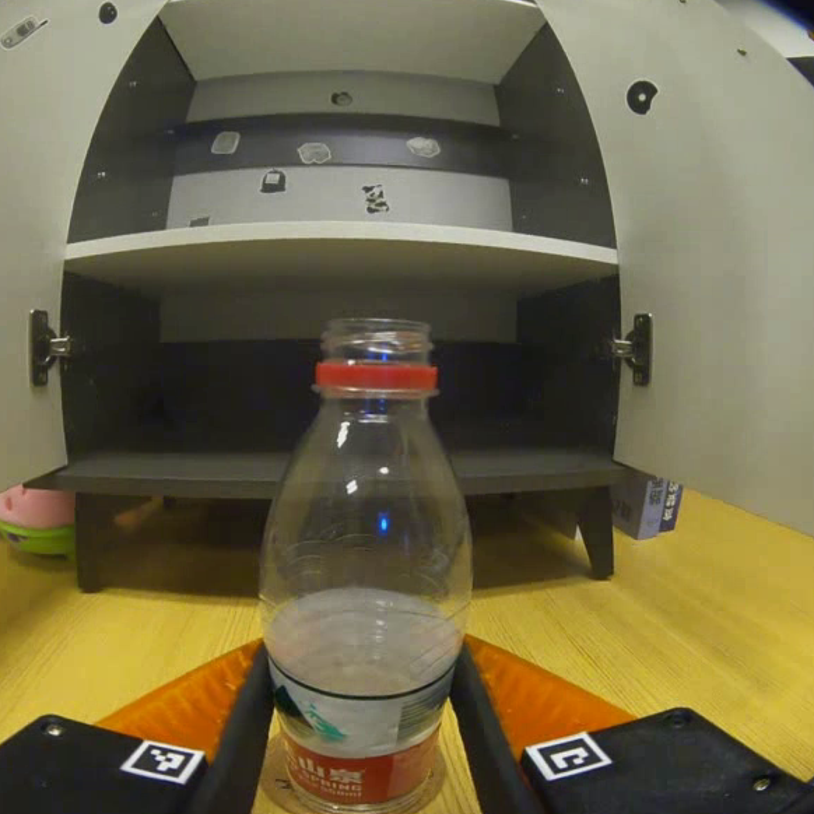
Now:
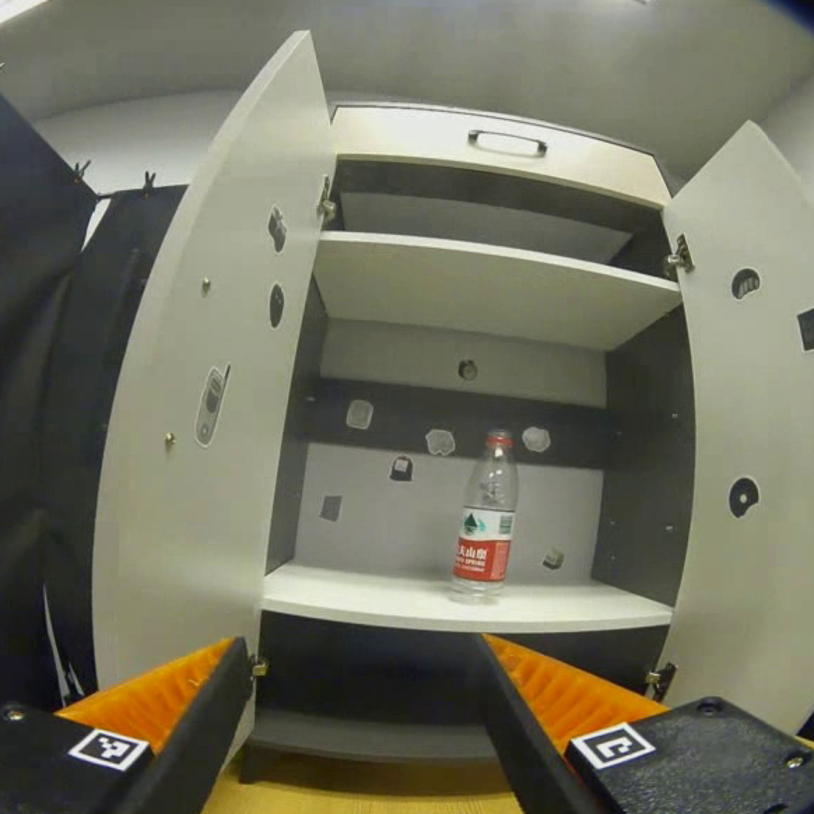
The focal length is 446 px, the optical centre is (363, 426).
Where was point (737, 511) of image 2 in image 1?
[640, 109]
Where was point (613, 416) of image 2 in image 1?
[508, 130]
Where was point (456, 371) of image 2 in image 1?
[329, 100]
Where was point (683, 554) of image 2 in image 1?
[607, 192]
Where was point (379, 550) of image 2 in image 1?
hidden
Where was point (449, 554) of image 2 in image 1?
hidden
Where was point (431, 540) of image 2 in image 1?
hidden
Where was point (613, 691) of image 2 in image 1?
on the gripper
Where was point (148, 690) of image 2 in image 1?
on the gripper
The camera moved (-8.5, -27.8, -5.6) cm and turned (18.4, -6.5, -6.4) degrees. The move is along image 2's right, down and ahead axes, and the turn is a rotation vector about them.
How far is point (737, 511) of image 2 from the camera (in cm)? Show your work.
Same point in image 1: (640, 109)
Lens distortion: too large to triangulate
Depth by eye ≈ 31.6 cm
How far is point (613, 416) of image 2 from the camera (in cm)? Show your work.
Same point in image 1: (508, 130)
Lens distortion: too large to triangulate
Depth by eye ≈ 65.5 cm
